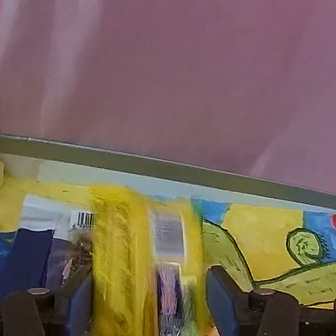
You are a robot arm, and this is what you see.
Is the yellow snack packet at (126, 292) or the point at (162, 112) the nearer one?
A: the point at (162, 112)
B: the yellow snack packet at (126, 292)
B: the yellow snack packet at (126, 292)
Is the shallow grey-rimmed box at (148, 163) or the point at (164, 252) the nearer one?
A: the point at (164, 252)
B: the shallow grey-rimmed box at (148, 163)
A: the point at (164, 252)
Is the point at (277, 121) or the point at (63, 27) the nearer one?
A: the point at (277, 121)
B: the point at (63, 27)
B: the point at (63, 27)
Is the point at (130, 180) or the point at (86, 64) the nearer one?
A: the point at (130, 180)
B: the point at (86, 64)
B: the point at (86, 64)
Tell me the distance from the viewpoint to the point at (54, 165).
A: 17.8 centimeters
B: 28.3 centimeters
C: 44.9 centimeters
B: 28.3 centimeters
